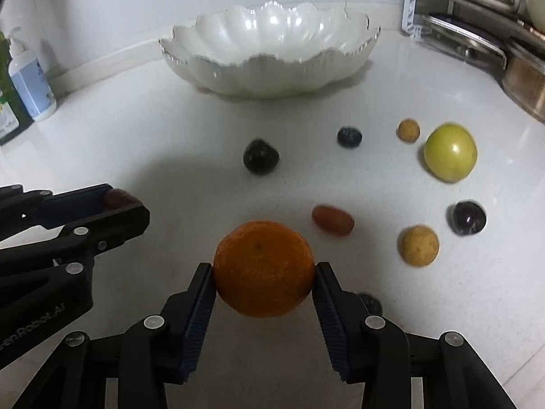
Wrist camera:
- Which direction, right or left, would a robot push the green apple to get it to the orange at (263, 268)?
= left
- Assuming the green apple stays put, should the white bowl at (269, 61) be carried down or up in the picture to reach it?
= down
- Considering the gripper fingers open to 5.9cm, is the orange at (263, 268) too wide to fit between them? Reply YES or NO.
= NO.
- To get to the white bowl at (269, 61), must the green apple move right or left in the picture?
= left
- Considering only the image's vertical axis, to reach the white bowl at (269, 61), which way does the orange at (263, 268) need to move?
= up
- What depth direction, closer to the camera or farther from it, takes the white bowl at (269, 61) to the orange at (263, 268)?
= closer
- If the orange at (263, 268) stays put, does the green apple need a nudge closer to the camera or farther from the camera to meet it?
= closer
